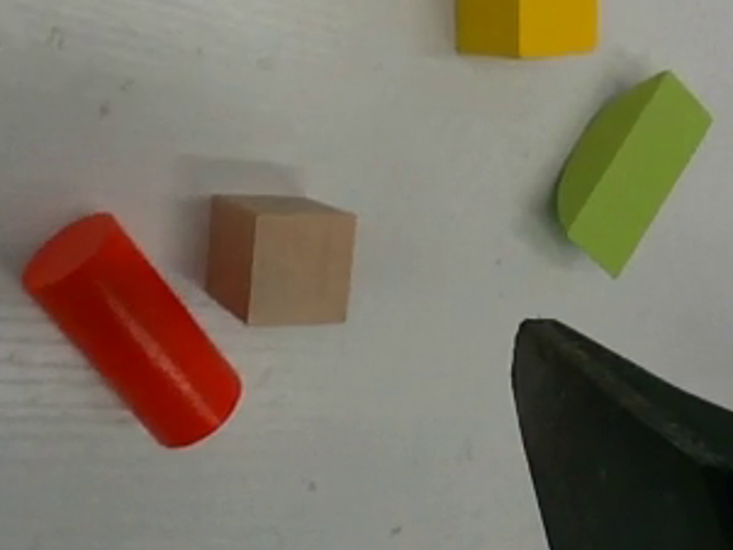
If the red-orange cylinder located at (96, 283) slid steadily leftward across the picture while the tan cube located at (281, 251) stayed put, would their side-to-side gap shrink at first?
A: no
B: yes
A
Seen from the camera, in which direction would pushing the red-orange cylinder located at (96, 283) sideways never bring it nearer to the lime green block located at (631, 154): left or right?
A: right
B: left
B
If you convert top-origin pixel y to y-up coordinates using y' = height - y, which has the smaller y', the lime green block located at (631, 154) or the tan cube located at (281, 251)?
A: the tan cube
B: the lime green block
A
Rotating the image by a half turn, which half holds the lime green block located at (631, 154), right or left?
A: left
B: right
A
